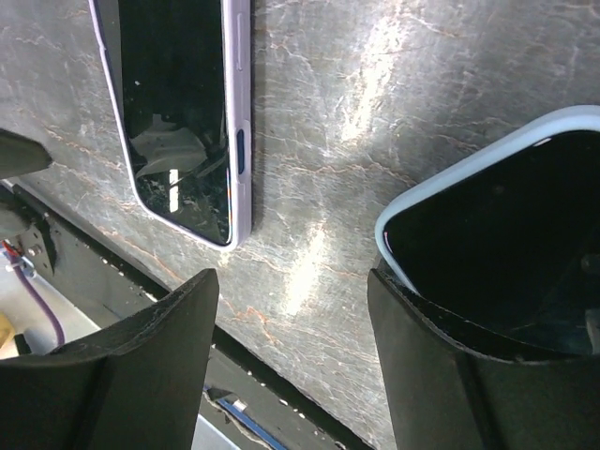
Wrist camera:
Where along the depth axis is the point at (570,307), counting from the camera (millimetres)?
approximately 104 millimetres
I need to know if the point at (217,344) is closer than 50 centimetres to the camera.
yep
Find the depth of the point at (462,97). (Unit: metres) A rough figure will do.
approximately 0.10 metres
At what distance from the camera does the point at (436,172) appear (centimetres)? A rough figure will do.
approximately 12 centimetres
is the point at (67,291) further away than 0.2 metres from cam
yep
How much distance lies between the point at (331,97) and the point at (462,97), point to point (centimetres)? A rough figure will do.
approximately 4 centimetres
